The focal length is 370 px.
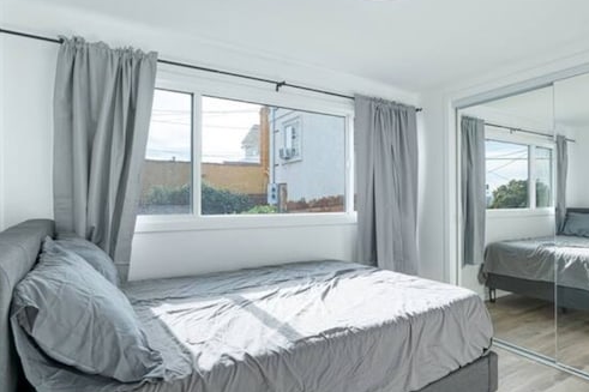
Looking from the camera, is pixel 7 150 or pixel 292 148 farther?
pixel 292 148

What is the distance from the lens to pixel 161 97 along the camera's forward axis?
2.71 m

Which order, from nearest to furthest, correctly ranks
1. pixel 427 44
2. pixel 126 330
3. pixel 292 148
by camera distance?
pixel 126 330 → pixel 427 44 → pixel 292 148

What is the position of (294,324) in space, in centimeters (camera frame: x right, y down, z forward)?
(0, 56, 161)

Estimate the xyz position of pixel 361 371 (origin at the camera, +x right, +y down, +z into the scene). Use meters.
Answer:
(0.28, 0.72, 1.48)

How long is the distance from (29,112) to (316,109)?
6.64 feet

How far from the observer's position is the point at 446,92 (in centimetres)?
351

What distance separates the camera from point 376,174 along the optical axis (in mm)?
3306

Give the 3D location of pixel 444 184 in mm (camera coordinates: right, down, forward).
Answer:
(1502, -119, 3539)

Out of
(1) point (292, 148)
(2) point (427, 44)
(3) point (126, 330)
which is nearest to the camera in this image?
(3) point (126, 330)

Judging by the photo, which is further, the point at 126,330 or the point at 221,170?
the point at 221,170

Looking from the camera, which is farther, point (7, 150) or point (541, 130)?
point (541, 130)

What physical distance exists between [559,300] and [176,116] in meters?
3.27

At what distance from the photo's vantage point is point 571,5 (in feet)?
6.55

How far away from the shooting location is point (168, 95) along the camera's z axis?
107 inches

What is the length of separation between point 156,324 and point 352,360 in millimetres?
851

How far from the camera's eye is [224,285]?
2.27m

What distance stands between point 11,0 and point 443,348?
3.05 m

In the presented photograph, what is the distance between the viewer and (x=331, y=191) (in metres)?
3.45

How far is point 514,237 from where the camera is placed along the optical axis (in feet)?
10.4

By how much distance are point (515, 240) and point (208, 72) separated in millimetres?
2960

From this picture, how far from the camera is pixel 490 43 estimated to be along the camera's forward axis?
255cm

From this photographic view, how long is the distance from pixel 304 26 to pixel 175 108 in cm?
109
